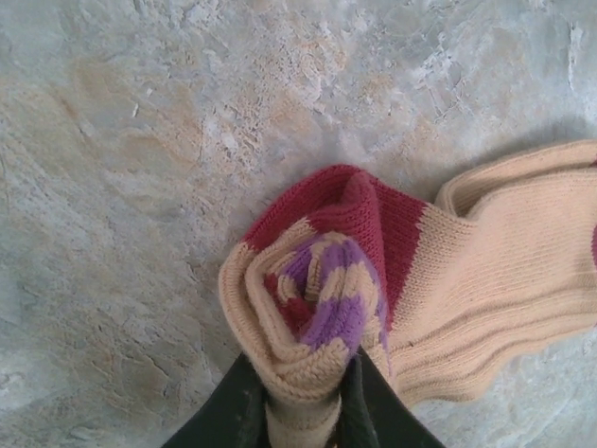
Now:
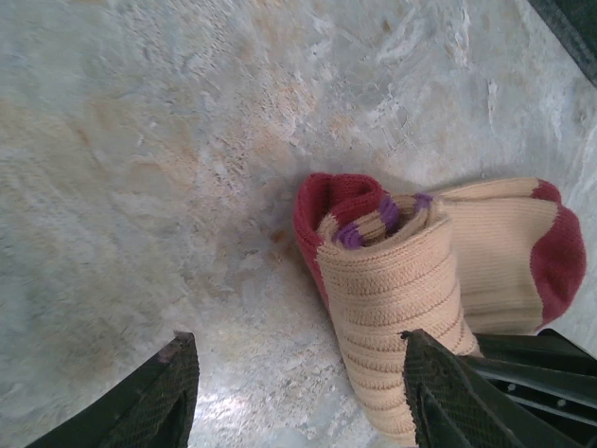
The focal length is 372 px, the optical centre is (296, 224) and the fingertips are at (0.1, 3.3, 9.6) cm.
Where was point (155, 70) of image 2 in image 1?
[149, 26]
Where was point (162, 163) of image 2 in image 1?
[161, 136]
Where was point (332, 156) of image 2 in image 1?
[366, 124]
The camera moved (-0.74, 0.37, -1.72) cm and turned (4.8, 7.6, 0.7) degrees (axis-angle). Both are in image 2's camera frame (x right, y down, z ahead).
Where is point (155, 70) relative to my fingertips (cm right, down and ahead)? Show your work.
In image 1: (149, 26)
Lens distortion: small
With the camera's turn undone = (149, 26) rotated by (-4.8, -7.6, -0.7) degrees = (94, 56)
Shift in x = 94 - 155 = -61 px
Pixels from centre = 94 - 296 = -202 px
Depth = (focal length * move right - pixels from centre * move ahead) / shift = (372 * (-0.74) - (-202) * (-1.72)) / (-61) = (-275.28 - 347.44) / (-61) = -622.72 / (-61) = 10.2 cm
Right of the camera = (x - centre x) * depth / focal length = (155 - 296) * 10.2 / 372 = -3.9 cm
Down from the camera = (y - centre y) * depth / focal length = (70 - 224) * 10.2 / 372 = -4.2 cm
From the fingertips = (right, down, depth) - fingertips = (-3.9, -4.2, 10.2) - (0.1, 3.3, 9.6) = (-4.0, -7.5, 0.6) cm
Between the fingers? no
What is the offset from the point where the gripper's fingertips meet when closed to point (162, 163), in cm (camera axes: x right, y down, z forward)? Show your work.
In image 1: (161, 136)
Lens distortion: small
With the camera's turn undone = (161, 136) rotated by (-4.8, -7.6, -0.7) degrees = (104, 166)
Shift in x = 104 - 162 = -58 px
Pixels from centre = 104 - 296 = -192 px
Depth = (focal length * move right - pixels from centre * move ahead) / shift = (372 * (-0.74) - (-192) * (-1.72)) / (-58) = (-275.28 - 330.24) / (-58) = -605.52 / (-58) = 10.4 cm
Right of the camera = (x - centre x) * depth / focal length = (162 - 296) * 10.4 / 372 = -3.7 cm
Down from the camera = (y - centre y) * depth / focal length = (163 - 224) * 10.4 / 372 = -1.7 cm
From the fingertips = (right, down, depth) - fingertips = (-3.7, -1.7, 10.4) - (0.1, 3.3, 9.6) = (-3.8, -5.0, 0.8) cm
Between the fingers? no
